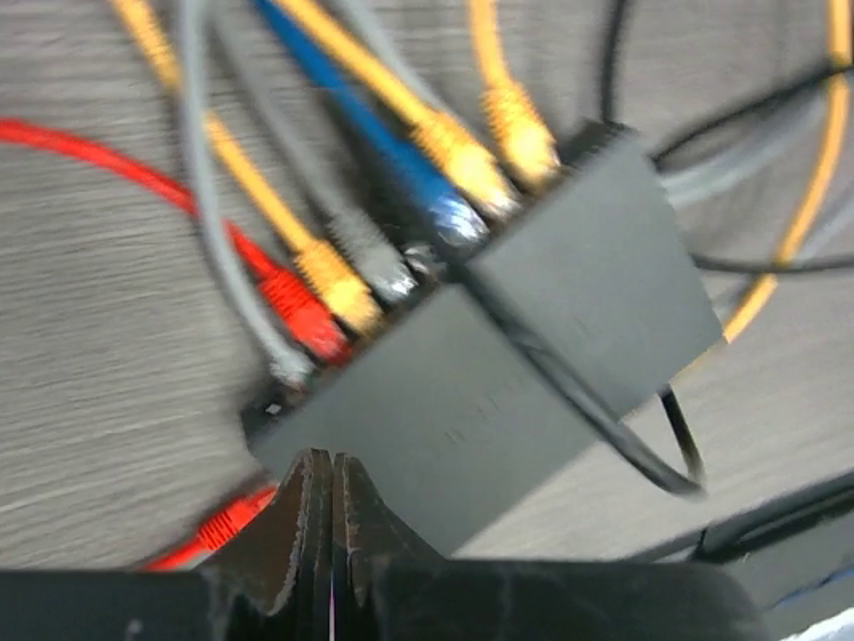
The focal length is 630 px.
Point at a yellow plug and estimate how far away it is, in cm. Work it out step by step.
Location: (322, 267)
Edge pixels: (304, 250), (374, 326)
Apparent size = √((374 − 304)² + (326 − 250)²) = 103 px
Real size ≈ 3.4 cm
Distance = focal length × real size ÷ apparent size = 630 × 3.4 ÷ 103 = 20.8 cm
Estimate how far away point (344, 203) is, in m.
0.197
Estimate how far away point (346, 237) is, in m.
0.196
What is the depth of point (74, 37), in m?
0.165
